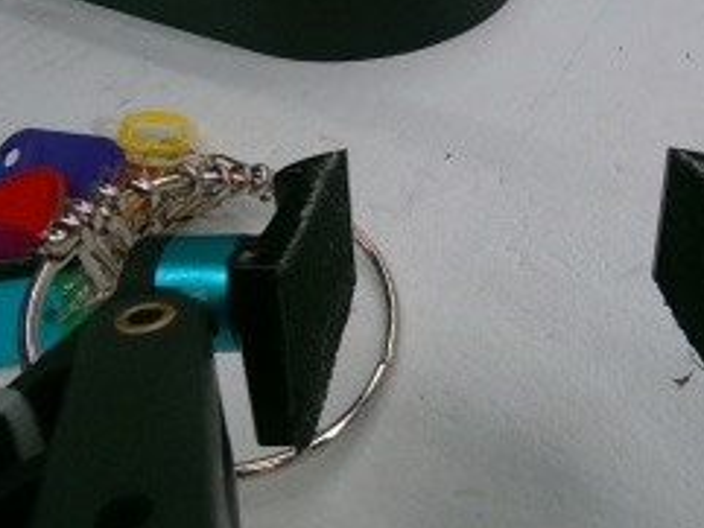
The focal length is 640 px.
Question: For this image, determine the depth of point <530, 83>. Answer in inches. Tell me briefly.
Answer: From where the picture was taken, point <530, 83> is about 8.9 inches away.

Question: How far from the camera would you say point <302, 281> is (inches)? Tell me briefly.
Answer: The range from the camera to point <302, 281> is 3.4 inches.

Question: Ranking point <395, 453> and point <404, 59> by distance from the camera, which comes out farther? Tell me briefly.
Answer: When point <395, 453> and point <404, 59> are compared by camera distance, the farther is point <404, 59>.

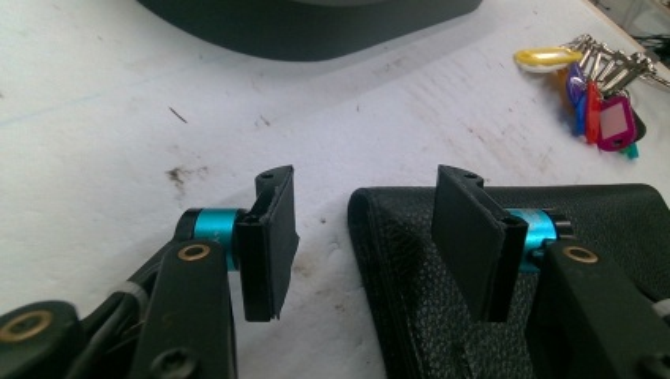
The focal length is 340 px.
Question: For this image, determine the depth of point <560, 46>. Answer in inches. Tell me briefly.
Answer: From where the picture was taken, point <560, 46> is about 10.8 inches away.

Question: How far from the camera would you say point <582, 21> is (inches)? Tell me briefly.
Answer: The range from the camera to point <582, 21> is 14.0 inches.

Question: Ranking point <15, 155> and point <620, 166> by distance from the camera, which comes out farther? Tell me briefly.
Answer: When point <15, 155> and point <620, 166> are compared by camera distance, the farther is point <620, 166>.

